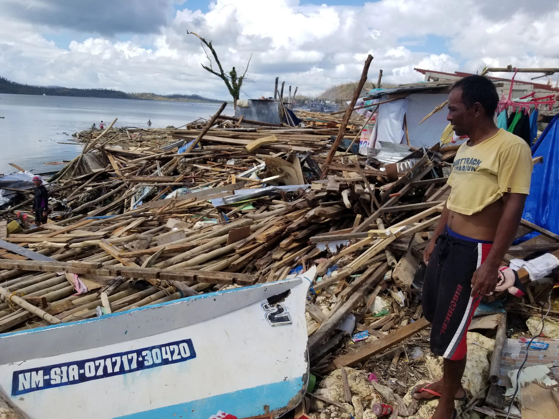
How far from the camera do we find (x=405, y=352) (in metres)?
3.16

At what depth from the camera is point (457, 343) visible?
212 centimetres

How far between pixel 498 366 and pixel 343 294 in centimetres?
155

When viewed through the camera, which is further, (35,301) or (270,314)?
(35,301)

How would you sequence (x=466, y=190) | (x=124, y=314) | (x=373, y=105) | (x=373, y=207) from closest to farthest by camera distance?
(x=466, y=190) → (x=124, y=314) → (x=373, y=207) → (x=373, y=105)

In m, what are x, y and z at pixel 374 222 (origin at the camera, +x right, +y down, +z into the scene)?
(1.29, 0.17, 4.71)

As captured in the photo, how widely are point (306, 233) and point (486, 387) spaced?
9.61 feet

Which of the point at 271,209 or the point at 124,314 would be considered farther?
the point at 271,209

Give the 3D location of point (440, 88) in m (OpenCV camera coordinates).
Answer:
(4.20, -3.15, 9.07)

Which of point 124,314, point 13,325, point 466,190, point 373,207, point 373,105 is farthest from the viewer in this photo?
point 373,105

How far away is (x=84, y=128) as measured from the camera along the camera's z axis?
1564 inches

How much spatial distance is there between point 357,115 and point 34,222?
730 inches

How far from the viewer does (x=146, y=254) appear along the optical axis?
16.3ft

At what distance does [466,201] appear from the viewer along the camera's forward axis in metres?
2.05

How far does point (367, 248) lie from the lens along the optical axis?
4414 millimetres

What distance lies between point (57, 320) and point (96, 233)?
8.95 ft

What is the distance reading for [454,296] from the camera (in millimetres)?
2096

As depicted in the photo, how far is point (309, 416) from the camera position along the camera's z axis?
2.69 meters

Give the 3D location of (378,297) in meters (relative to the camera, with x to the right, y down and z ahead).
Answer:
(1.09, 0.97, 3.83)

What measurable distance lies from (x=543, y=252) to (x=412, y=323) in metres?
1.56

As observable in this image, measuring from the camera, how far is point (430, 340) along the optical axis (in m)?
2.33

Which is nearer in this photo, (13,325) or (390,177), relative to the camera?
(13,325)

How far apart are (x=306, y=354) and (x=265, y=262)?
2.14 meters
